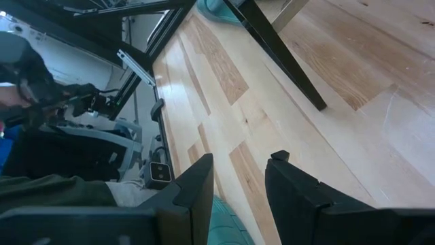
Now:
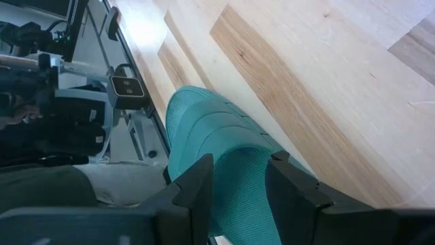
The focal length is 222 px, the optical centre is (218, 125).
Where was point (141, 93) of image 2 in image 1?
[169, 178]
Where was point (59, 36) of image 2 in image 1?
[111, 100]
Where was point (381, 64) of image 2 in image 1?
hidden
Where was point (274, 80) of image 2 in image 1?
[266, 210]
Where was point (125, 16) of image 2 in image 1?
[168, 110]
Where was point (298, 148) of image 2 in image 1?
out of view
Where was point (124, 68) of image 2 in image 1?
[159, 152]
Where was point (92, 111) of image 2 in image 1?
[114, 153]
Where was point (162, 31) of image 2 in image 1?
[195, 136]
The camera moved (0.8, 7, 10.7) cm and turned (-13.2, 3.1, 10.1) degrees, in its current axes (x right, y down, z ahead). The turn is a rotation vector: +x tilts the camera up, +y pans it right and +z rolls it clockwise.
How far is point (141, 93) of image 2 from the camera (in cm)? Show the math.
Same point in image 1: (169, 178)
Lens distortion: small
With the camera's turn undone = (169, 178) rotated by (13.2, -3.1, -10.1) degrees = (163, 135)
Disparity in y = 135 - 93 = 42 px
Pixels from centre = 135 - 125 = 10 px
Depth = (focal length · move down - pixels from centre · move ahead) / disparity = (222 · 7 - 10 · 10.7) / 42 = (1554 - 107) / 42 = 1447 / 42 = 34.5 cm
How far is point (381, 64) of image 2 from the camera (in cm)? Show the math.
Same point in image 1: hidden, so can't triangulate
Depth by eye ≈ 14.3 cm
